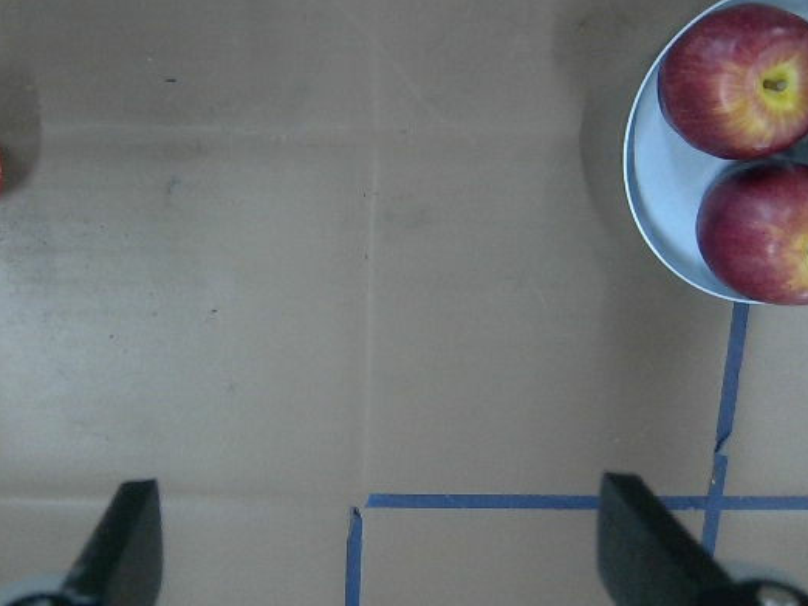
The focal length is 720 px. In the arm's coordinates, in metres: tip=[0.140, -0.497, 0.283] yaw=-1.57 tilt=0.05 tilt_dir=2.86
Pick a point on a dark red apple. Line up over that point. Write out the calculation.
Dark red apple: at (757, 210)
Spot straight below the gripper: (349, 266)
Gap right in the image ≈ 0.211 m
Gap up in the image ≈ 0.038 m
Image right, in the arm's axes = (cos(yaw), sin(yaw)) = (cos(-1.57), sin(-1.57)) = (0.001, -1.000)
Image up, in the arm's axes = (-sin(yaw), cos(yaw)) = (1.000, 0.001)
Move = gap right × image right + gap up × image up = 0.211 × (0.001, -1.000) + 0.038 × (1.000, 0.001) = (0.038, -0.211) m
Target = tip + move = (0.140, -0.497) + (0.038, -0.211) = (0.178, -0.708) m
Distance to move = √(0.038² + (-0.211)²) = 0.214 m
Lined up before the move (within 0.02 m)? 0.214 ≥ 0.02, so no
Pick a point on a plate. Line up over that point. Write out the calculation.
Plate: at (667, 175)
Spot straight below the gripper: (349, 266)
Gap right in the image ≈ 0.185 m
Gap up in the image ≈ 0.053 m
Image right, in the arm's axes = (cos(yaw), sin(yaw)) = (cos(-1.57), sin(-1.57)) = (0.001, -1.000)
Image up, in the arm's axes = (-sin(yaw), cos(yaw)) = (1.000, 0.001)
Move = gap right × image right + gap up × image up = 0.185 × (0.001, -1.000) + 0.053 × (1.000, 0.001) = (0.053, -0.185) m
Target = tip + move = (0.140, -0.497) + (0.053, -0.185) = (0.193, -0.682) m
Distance to move = √(0.053² + (-0.185)²) = 0.192 m
Lined up before the move (within 0.02 m)? 0.192 ≥ 0.02, so no
